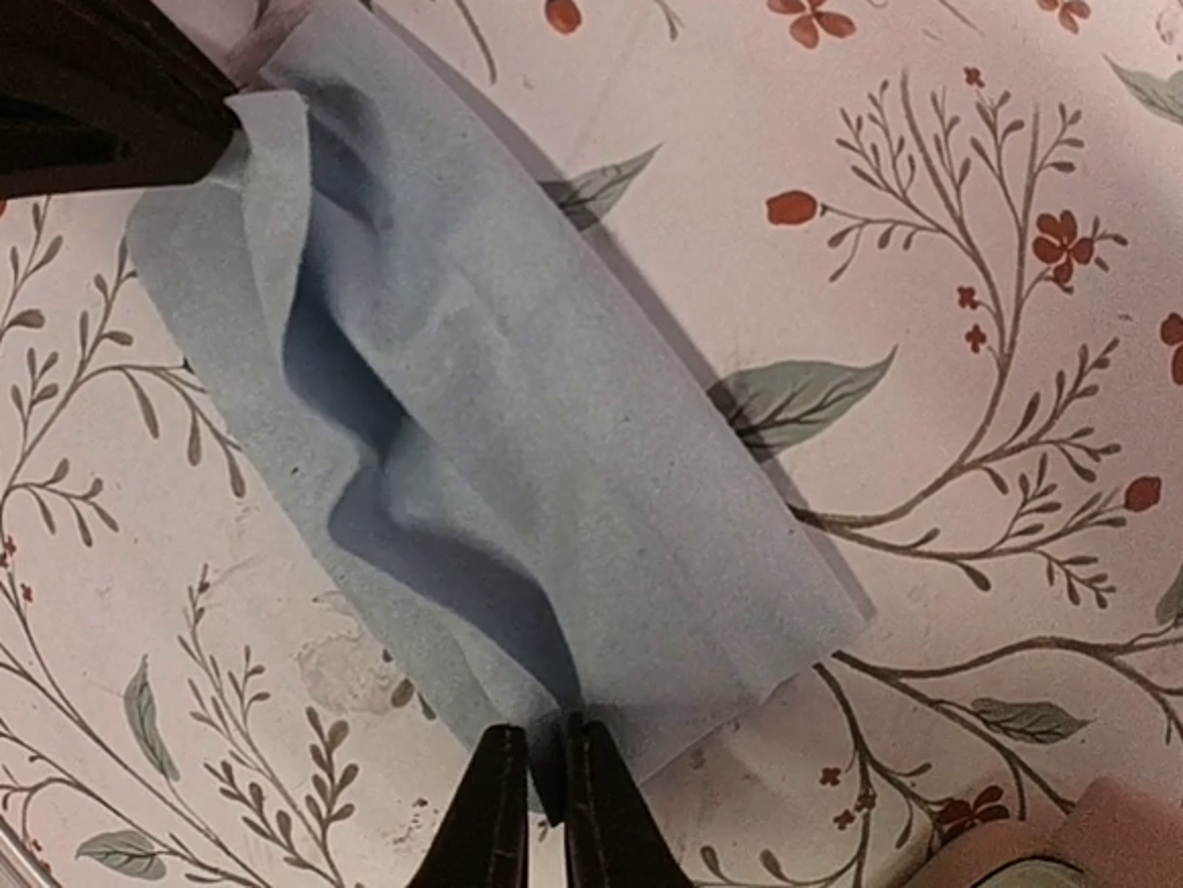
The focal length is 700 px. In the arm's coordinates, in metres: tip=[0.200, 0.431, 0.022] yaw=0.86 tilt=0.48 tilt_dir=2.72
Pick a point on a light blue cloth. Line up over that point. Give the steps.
Light blue cloth: pixel (471, 420)
Spot straight below the gripper: (545, 746)
Error right in the picture ≈ -0.010 m
Error up in the picture ≈ 0.048 m
Picture right, in the arm's axes = (cos(yaw), sin(yaw)) = (cos(0.86), sin(0.86)) = (0.652, 0.758)
Picture up, in the arm's axes = (-sin(yaw), cos(yaw)) = (-0.758, 0.652)
Move = error right × picture right + error up × picture up = -0.010 × (0.652, 0.758) + 0.048 × (-0.758, 0.652) = (-0.043, 0.024) m
Target = tip + move = (0.200, 0.431) + (-0.043, 0.024) = (0.157, 0.455) m
Length of the move = √((-0.043)² + 0.024²) = 0.049 m
Already lined up (within 0.02 m)? 0.049 ≥ 0.02, so no
